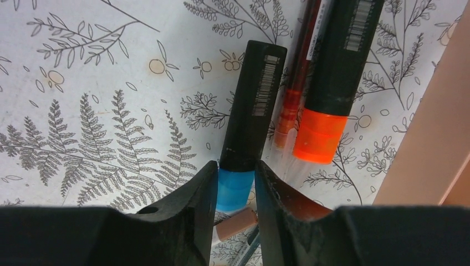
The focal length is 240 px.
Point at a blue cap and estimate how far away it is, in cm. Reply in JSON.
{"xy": [235, 182], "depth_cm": 14.5}
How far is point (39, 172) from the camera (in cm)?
15.4
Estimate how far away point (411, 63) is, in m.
0.14
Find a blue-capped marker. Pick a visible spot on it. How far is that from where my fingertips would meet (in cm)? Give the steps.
Where the fingertips would meet: pixel (235, 165), depth: about 14.9 cm
Blue-capped marker: pixel (265, 55), depth: about 12.2 cm
Ahead = object depth - fingertip depth = 12.2 - 14.9 = -2.7 cm
Right of the fingertips: about 1.5 cm
Down from the fingertips: about -5.9 cm
Total distance = sqrt(ahead^2 + right^2 + down^2) = sqrt((-2.7)^2 + 1.5^2 + (-5.9)^2) = 6.7 cm
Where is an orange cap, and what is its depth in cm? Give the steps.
Position in the image: (322, 126)
Edge pixels: (298, 131), (338, 141)
Apparent span = sqrt((338 - 298)^2 + (141 - 131)^2) = 41 px
Actual span: about 2.5 cm
Depth = focal length * actual span / apparent span = 240 * 2.5 / 41 = 14.6 cm
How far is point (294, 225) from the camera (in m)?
0.05
